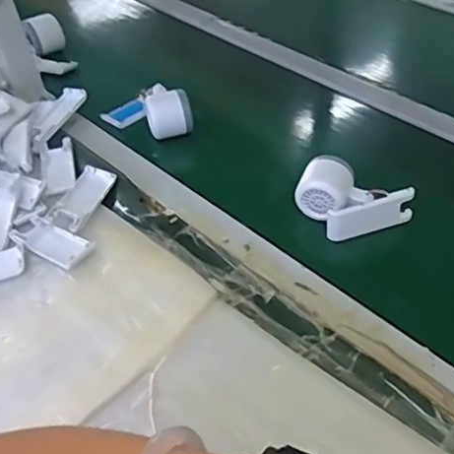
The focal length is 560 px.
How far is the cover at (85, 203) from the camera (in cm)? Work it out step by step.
Edge pixels: (103, 170), (59, 227)
Physical size ≈ 8.3 cm
Apparent size = √((103 − 59)² + (227 − 170)²) = 72 px
Depth = focal length × physical size ÷ apparent size = 560 × 8.3 ÷ 72 = 64.6 cm
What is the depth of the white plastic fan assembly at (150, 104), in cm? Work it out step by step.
Edge pixels: (100, 118), (188, 97)
Physical size ≈ 12.3 cm
Apparent size = √((188 − 100)² + (118 − 97)²) = 90 px
Depth = focal length × physical size ÷ apparent size = 560 × 12.3 ÷ 90 = 76.5 cm
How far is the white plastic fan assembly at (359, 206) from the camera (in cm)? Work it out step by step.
Edge pixels: (301, 175), (411, 219)
Physical size ≈ 13.2 cm
Apparent size = √((411 − 301)² + (219 − 175)²) = 118 px
Depth = focal length × physical size ÷ apparent size = 560 × 13.2 ÷ 118 = 62.6 cm
